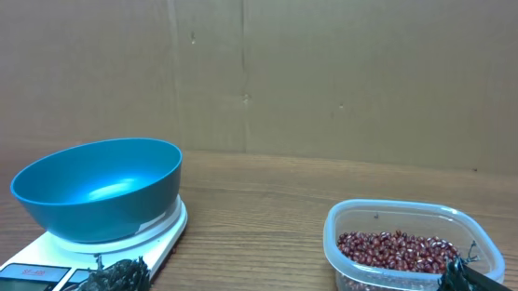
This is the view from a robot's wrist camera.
Input: hey which is nearer the gripper tips, the blue bowl at column 98, row 189 or the white scale at column 52, row 265?
Output: the white scale
